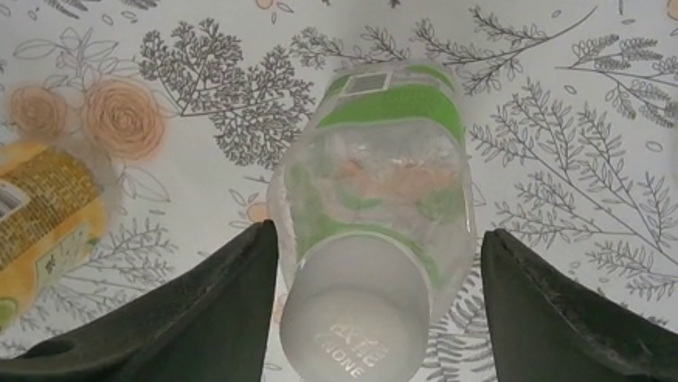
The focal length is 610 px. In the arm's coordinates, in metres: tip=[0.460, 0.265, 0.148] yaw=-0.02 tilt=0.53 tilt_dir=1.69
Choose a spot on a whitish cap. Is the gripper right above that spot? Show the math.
Whitish cap: pixel (359, 331)
Spot straight below the gripper: (377, 236)
Error right in the picture ≈ -0.002 m
Error up in the picture ≈ -0.008 m
Picture right, in the arm's axes = (cos(yaw), sin(yaw)) = (cos(-0.02), sin(-0.02)) = (1.000, -0.020)
Picture up, in the arm's axes = (-sin(yaw), cos(yaw)) = (0.020, 1.000)
Move = error right · picture right + error up · picture up = -0.002 · (1.000, -0.020) + (-0.008) · (0.020, 1.000) = (-0.002, -0.008) m
Target = tip + move = (0.460, 0.265) + (-0.002, -0.008) = (0.458, 0.257) m
Length of the move = √((-0.002)² + (-0.008)²) = 0.008 m
Lined up (within 0.02 m)? 0.008 < 0.02, so yes
